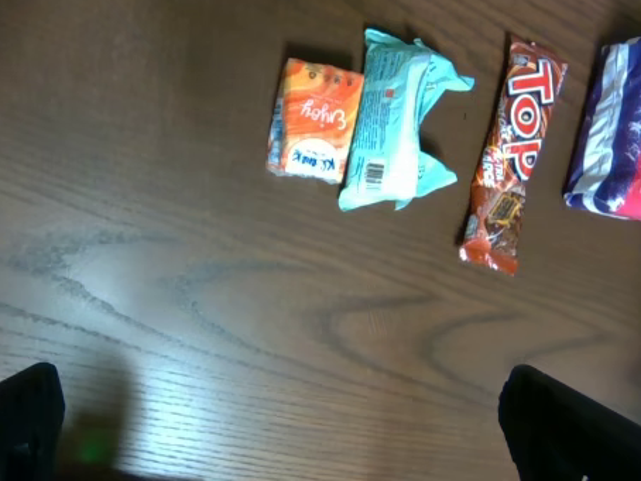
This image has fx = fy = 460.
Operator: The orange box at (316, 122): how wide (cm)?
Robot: 5.4 centimeters.
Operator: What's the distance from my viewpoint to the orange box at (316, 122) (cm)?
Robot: 29.7 centimeters.
